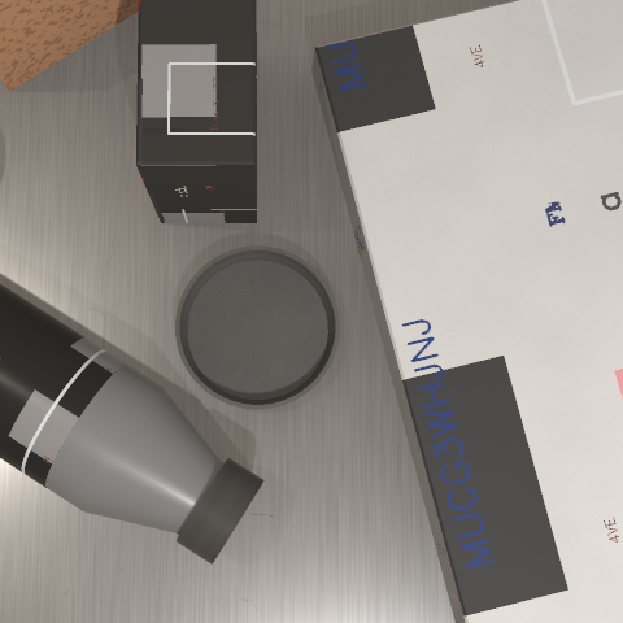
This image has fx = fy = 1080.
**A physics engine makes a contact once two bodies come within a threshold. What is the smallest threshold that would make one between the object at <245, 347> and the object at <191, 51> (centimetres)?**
1.0

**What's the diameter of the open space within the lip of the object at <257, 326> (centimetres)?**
5.1

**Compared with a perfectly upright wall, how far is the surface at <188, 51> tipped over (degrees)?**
90

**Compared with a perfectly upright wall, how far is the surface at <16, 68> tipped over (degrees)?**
0

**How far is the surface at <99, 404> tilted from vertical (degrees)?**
69

